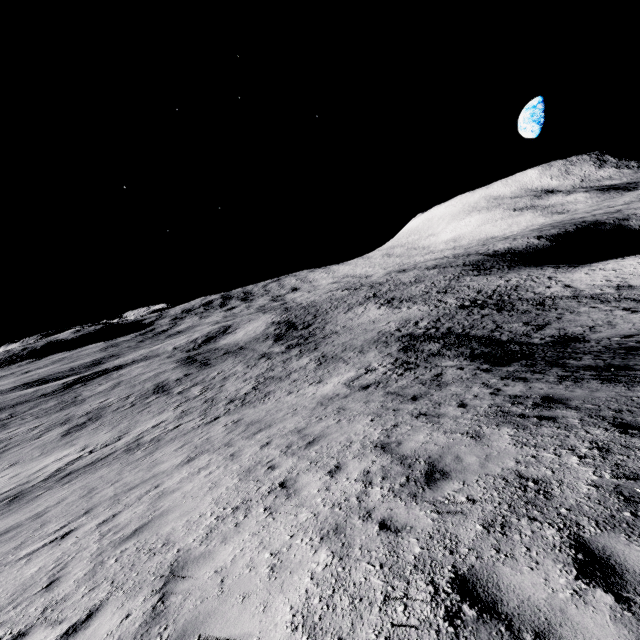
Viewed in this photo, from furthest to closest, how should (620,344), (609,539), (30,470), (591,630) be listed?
(30,470) > (620,344) > (609,539) > (591,630)

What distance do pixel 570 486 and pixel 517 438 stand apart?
5.67 ft

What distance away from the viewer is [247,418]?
15.2 m

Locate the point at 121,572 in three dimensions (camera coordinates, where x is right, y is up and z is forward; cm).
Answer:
(-310, -395, 500)

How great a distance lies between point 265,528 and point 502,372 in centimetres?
1058

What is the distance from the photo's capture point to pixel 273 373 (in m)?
27.6

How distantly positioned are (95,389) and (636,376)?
5198cm

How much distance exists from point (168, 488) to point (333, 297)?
7162cm

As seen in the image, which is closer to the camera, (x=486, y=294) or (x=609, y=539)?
(x=609, y=539)

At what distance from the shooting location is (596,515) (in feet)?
10.6

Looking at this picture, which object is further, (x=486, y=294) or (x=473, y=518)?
(x=486, y=294)

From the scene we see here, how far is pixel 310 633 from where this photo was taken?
9.19 feet

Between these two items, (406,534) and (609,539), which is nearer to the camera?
(609,539)

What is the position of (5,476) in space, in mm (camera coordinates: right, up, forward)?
(-18213, -9063, 18531)

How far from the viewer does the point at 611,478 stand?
3633 millimetres

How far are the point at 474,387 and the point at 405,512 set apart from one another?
733 cm

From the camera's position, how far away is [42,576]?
5.79m

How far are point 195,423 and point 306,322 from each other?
132 feet

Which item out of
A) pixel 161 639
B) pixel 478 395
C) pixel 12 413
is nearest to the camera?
pixel 161 639

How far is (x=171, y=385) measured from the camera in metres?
34.2

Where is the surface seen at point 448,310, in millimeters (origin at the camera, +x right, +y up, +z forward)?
(15711, 1162, 39125)

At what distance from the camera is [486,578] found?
2805 millimetres

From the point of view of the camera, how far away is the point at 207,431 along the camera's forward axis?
15.0m
